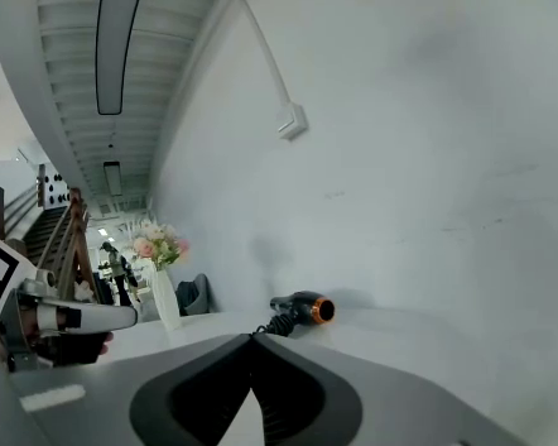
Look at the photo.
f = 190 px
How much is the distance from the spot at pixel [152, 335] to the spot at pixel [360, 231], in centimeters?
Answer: around 75.0 centimeters
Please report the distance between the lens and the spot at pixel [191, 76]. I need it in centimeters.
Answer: around 122.5 centimeters
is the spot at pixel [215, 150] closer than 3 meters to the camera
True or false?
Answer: true
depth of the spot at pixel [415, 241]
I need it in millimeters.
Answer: around 404 millimeters
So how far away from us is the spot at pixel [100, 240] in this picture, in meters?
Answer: around 3.338 meters
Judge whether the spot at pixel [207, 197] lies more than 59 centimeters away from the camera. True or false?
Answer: true
